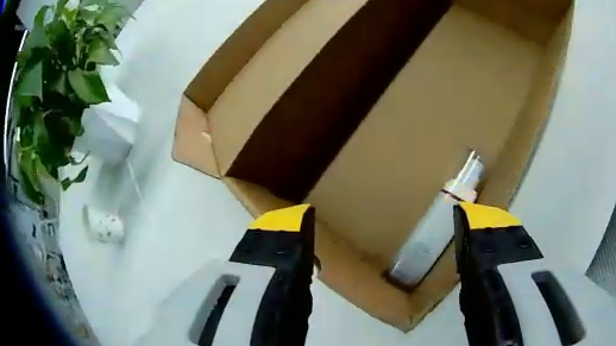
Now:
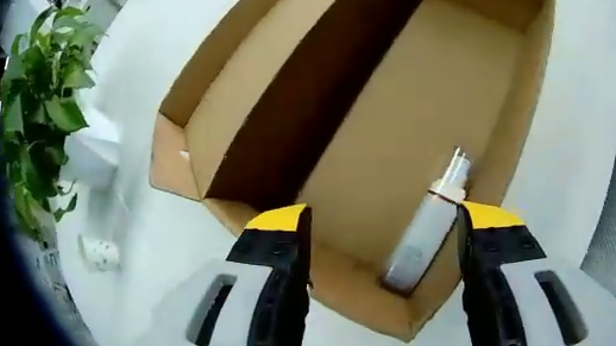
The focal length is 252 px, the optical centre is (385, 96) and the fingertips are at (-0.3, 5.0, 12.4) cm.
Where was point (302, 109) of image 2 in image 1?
[322, 108]
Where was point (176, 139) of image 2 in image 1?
[199, 121]
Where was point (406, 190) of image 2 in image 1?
[420, 188]
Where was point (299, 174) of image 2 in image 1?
[317, 165]
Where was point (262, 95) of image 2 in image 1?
[286, 90]
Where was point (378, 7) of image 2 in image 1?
[405, 14]
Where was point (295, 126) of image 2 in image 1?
[318, 120]
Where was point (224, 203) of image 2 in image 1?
[243, 184]
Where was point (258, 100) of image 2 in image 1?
[282, 95]
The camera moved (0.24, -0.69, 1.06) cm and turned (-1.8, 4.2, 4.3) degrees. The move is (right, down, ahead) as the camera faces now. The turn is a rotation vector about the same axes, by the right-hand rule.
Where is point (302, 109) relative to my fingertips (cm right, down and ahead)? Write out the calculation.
Same point in image 1: (322, 108)
Lens distortion: small
Without the rotation = (322, 108) rotated by (1.8, -4.2, -4.3) degrees = (303, 106)
Shift in y = 106 − 109 = -3 px, too small to triangulate
Depth by eye ≈ 18.7 cm
Right of the camera ≈ -6.4 cm
Down from the camera ≈ 1.0 cm
From the fingertips = (right, down, depth) − fingertips = (-6.4, 1.0, 18.7) − (-0.3, 5.0, 12.4) = (-6.1, -4.0, 6.3) cm
Between the fingers? no
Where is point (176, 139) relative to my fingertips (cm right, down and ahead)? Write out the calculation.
Same point in image 1: (199, 121)
Lens distortion: too large to triangulate
Depth by eye ≈ 17.7 cm
Right of the camera ≈ -20.2 cm
Down from the camera ≈ 4.1 cm
From the fingertips = (right, down, depth) − fingertips = (-20.2, 4.1, 17.7) − (-0.3, 5.0, 12.4) = (-19.9, -0.9, 5.3) cm
Between the fingers? no
